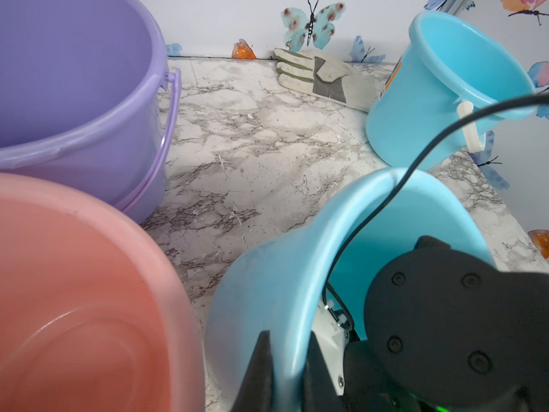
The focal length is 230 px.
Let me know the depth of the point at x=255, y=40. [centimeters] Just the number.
50.6

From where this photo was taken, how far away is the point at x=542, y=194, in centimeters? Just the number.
50.3

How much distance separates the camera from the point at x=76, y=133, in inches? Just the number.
5.4

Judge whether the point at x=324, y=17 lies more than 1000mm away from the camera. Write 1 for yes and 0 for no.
0

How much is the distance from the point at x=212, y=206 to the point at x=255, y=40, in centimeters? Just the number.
37.9

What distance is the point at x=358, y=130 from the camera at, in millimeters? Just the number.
492

